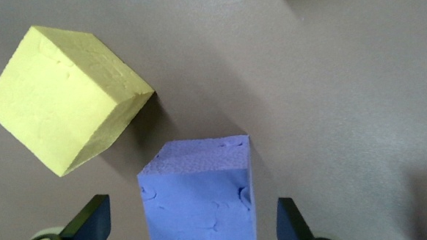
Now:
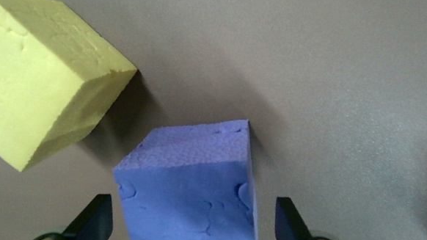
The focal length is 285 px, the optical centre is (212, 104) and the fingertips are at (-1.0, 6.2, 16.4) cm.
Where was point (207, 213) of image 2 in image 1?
[214, 212]
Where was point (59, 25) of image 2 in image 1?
[93, 55]
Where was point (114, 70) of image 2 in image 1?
[137, 93]
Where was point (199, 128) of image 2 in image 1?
[206, 141]
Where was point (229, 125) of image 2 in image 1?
[232, 139]
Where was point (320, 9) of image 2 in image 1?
[309, 44]
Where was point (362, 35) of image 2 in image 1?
[343, 65]
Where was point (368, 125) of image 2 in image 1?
[351, 140]
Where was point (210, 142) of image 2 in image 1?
[216, 153]
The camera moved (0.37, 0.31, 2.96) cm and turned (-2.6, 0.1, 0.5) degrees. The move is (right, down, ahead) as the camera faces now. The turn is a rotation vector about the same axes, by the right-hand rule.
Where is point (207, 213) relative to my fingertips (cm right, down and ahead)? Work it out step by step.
Same point in image 1: (214, 212)
Lens distortion: small
Without the rotation = (214, 212) rotated by (2.6, -0.1, -0.5) degrees = (214, 197)
Disparity in y = 197 − 213 = -16 px
Pixels from centre = 197 − 104 = 93 px
Depth = (focal length × move down − pixels from centre × move ahead) ÷ disparity = (285 × 0.31 − 93 × 2.96) ÷ (-16) = (88.35 − 275.28) ÷ (-16) = -186.93 ÷ (-16) = 11.7 cm
Right of the camera = (x − centre x) × depth ÷ focal length = (207 − 212) × 11.7 ÷ 285 = -0.2 cm
Down from the camera = (y − centre y) × depth ÷ focal length = (213 − 104) × 11.7 ÷ 285 = 4.5 cm
Offset = (right, down, depth) − fingertips = (-0.2, 4.5, 11.7) − (-1.0, 6.2, 16.4) = (0.8, -1.7, -4.7) cm
Would the fingertips close on that exact spot? no
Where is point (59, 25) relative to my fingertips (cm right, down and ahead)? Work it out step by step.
Same point in image 1: (93, 55)
Lens distortion: small
Without the rotation = (93, 55) rotated by (2.6, -0.1, -0.5) degrees = (91, 43)
Disparity in x = 91 − 59 = 32 px
Pixels from centre = 91 − 212 = -121 px
Depth = (focal length × move right − pixels from centre × move ahead) ÷ disparity = (285 × 0.37 − (-121) × 2.96) ÷ 32 = (105.45 − (-358.16)) ÷ 32 = 463.61 ÷ 32 = 14.5 cm
Right of the camera = (x − centre x) × depth ÷ focal length = (59 − 212) × 14.5 ÷ 285 = -7.8 cm
Down from the camera = (y − centre y) × depth ÷ focal length = (25 − 104) × 14.5 ÷ 285 = -4.0 cm
Offset = (right, down, depth) − fingertips = (-7.8, -4.0, 14.5) − (-1.0, 6.2, 16.4) = (-6.8, -10.2, -1.9) cm
Would the fingertips close on that exact spot? no
